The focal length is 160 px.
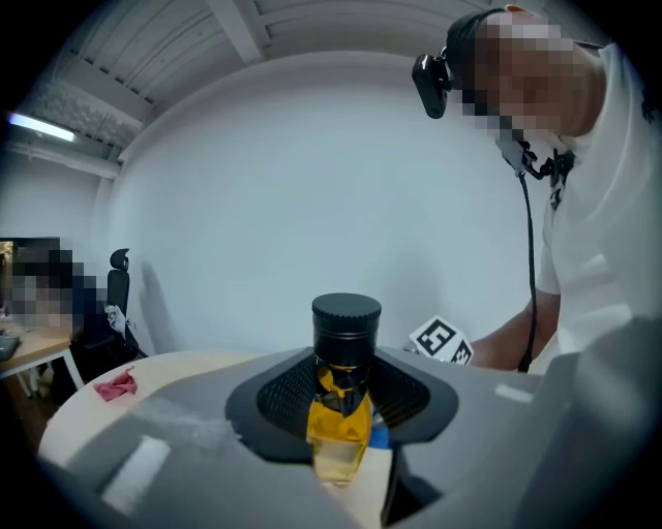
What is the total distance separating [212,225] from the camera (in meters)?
0.718

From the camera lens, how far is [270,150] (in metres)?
0.673

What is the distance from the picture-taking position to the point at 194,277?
2.429ft

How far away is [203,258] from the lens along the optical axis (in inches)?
28.77

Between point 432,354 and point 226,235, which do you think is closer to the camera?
point 432,354

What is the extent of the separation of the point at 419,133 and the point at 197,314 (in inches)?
63.72

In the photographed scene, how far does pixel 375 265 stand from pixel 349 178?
41.1cm

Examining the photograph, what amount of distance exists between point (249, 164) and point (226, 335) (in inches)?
37.20

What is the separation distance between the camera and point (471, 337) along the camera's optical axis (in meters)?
0.639

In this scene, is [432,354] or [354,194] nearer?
[432,354]

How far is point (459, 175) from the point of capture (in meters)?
0.599

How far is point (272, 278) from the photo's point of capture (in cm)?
69.9

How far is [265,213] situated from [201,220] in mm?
438

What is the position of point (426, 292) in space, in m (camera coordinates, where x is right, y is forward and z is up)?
(0.430, 0.649, -0.124)

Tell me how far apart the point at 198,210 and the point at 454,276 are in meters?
1.430

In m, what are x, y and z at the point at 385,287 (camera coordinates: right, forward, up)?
(0.231, 0.663, -0.096)

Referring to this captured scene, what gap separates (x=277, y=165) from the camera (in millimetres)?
674

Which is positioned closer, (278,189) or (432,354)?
(432,354)

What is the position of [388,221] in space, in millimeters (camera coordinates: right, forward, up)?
(243, 646, 195)

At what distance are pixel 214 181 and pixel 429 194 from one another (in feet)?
3.763

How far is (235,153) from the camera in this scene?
69.1cm
